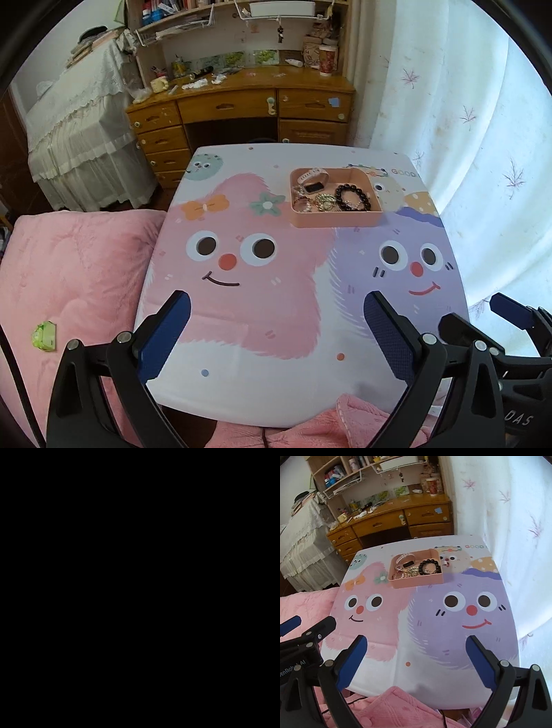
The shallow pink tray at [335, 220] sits 39.9 centimeters from the camera.
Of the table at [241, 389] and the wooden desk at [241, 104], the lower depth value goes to the table.
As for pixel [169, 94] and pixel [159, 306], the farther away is pixel [169, 94].
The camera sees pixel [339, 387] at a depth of 25.4 centimeters.
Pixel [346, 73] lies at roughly 82.8 centimeters from the camera.
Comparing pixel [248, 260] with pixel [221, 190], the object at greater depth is pixel [221, 190].
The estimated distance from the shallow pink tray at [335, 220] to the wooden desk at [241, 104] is 78.1 centimeters.
